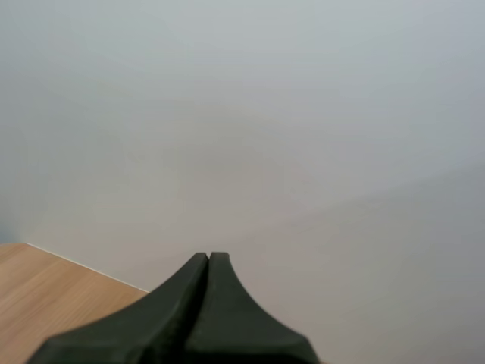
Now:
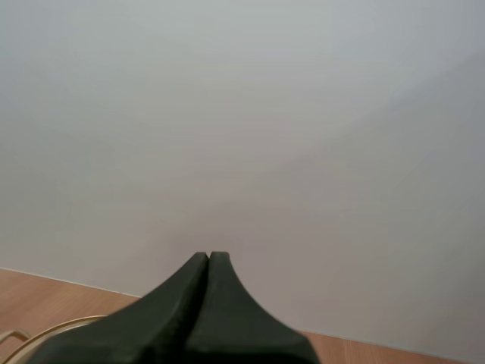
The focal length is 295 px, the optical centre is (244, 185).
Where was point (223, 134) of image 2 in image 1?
[244, 173]
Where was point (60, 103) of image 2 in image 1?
[75, 113]
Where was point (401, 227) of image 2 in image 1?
[420, 293]
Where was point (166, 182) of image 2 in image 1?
[182, 206]
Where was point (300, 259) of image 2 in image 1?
[309, 298]
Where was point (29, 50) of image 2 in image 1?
[40, 53]
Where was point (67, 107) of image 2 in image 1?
[83, 118]
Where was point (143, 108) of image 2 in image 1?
[161, 132]
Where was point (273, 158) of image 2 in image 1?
[295, 205]
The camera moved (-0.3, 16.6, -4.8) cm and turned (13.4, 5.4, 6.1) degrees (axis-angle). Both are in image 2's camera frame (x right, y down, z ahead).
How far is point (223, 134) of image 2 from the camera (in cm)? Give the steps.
Match in image 1: (244, 173)
Lens distortion: small
Corrected for the turn = (244, 173) rotated by (-13.4, -5.4, -6.1) degrees = (218, 244)
Shift in y = 244 - 134 = 110 px
Pixels from centre = 244 - 185 = 59 px
Depth = (focal length * move down - pixels from centre * move ahead) / shift = (295 * 16.6 - 59 * (-4.8)) / 110 = (4897 - (-283.2)) / 110 = 5180.2 / 110 = 47.1 cm
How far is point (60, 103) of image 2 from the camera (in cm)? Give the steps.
Match in image 1: (75, 113)
Lens distortion: small
Corrected for the turn = (75, 113) rotated by (-13.4, -5.4, -6.1) degrees = (37, 201)
Shift in y = 201 - 103 = 98 px
Pixels from centre = 201 - 185 = 16 px
Depth = (focal length * move down - pixels from centre * move ahead) / shift = (295 * 16.6 - 16 * (-4.8)) / 98 = (4897 - (-76.8)) / 98 = 4973.8 / 98 = 50.8 cm
